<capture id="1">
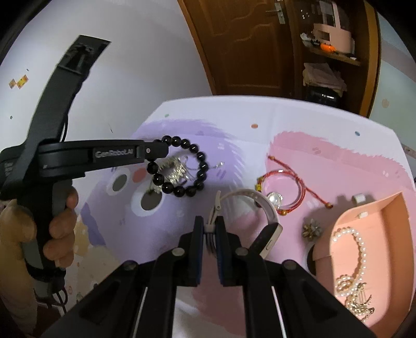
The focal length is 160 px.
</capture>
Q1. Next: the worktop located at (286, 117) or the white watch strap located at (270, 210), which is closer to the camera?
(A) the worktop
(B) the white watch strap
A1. (B)

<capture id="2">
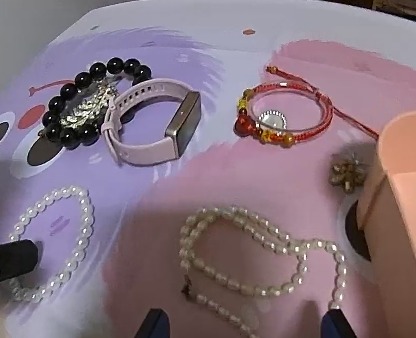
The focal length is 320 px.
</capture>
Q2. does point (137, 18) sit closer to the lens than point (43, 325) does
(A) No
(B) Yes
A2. (A)

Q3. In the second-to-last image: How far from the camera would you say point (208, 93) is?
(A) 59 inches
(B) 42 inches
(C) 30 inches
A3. (A)

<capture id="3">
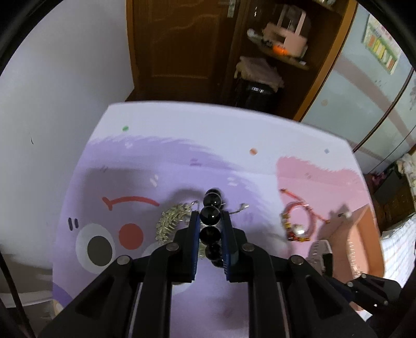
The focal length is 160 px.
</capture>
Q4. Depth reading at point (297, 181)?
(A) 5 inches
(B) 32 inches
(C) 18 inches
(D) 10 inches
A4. (D)

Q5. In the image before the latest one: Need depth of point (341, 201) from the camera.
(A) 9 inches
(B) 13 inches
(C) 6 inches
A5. (C)

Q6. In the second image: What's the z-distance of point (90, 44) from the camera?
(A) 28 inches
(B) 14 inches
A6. (B)

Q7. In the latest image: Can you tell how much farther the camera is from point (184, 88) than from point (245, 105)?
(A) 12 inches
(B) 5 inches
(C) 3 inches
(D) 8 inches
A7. (A)

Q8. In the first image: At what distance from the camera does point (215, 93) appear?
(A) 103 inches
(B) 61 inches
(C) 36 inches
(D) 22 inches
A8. (B)

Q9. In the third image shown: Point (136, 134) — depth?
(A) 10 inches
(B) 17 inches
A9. (A)

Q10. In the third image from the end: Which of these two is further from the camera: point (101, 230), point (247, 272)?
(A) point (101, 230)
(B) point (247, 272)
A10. (A)

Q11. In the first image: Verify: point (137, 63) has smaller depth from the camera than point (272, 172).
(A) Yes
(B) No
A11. (B)

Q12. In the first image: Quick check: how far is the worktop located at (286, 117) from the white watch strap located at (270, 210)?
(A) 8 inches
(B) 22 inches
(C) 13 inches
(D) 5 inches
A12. (A)

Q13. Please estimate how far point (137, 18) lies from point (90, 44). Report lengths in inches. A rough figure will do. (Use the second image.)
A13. 3 inches

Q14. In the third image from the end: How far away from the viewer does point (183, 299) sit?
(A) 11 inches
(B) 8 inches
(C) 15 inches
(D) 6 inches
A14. (D)

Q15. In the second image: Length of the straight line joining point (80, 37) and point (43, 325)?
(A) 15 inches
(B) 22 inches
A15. (A)

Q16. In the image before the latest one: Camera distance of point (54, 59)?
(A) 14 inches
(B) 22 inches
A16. (A)

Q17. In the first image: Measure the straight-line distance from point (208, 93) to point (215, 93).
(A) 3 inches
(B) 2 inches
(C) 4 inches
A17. (C)

